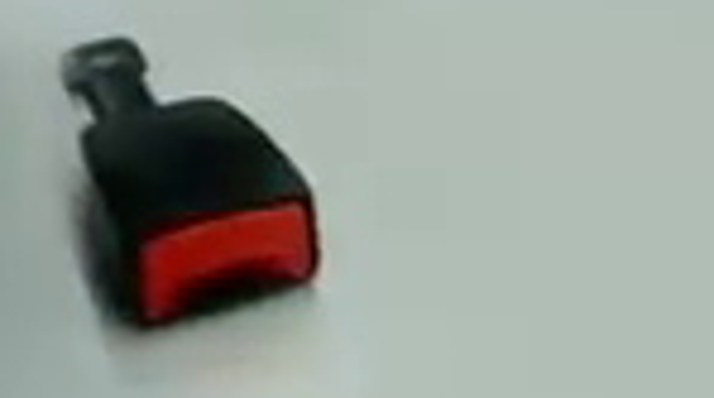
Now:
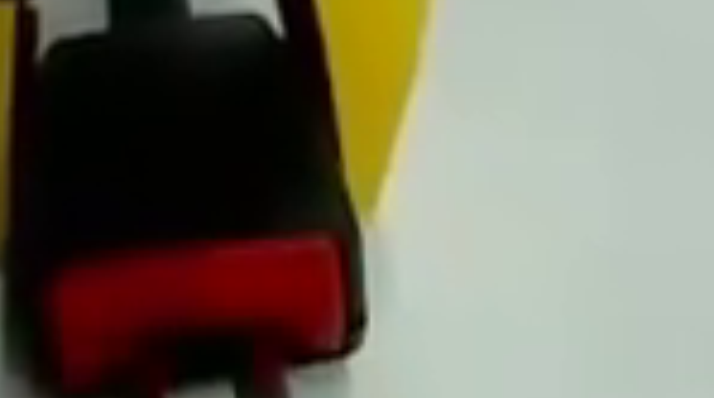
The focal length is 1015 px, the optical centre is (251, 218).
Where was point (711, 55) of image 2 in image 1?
[504, 79]
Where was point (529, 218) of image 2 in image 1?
[398, 187]
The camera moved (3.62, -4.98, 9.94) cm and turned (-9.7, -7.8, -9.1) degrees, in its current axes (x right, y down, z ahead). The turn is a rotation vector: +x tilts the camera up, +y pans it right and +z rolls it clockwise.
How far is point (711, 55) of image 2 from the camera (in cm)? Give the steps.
Match in image 1: (504, 79)
Lens distortion: too large to triangulate
Estimated depth ≈ 23.2 cm
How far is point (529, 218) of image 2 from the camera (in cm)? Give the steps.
Match in image 1: (398, 187)
Lens distortion: small
With the camera's turn undone = (398, 187) rotated by (9.7, 7.8, 9.1) degrees = (564, 46)
Disparity in y = 46 − 218 = -172 px
Pixels from centre = 46 − 218 = -172 px
Depth = (focal length × move down − pixels from centre × move ahead) ÷ disparity = (1015 × (-4.98) − (-172) × 9.94) ÷ (-172) = (-5054.7 − (-1709.68)) ÷ (-172) = -3345.02 ÷ (-172) = 19.4 cm
